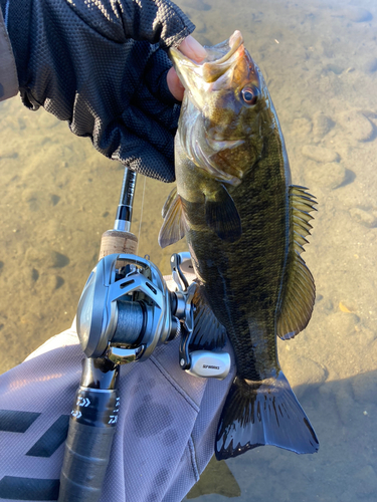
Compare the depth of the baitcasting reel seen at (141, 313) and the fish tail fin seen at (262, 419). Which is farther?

The fish tail fin.

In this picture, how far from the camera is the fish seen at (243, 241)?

27.0 cm.

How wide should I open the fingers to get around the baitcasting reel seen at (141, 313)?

9.6 cm.

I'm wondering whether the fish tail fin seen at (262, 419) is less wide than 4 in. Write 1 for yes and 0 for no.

1

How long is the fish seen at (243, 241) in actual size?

30.2 cm.

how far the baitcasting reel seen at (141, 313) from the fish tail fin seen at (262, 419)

16.8 cm.

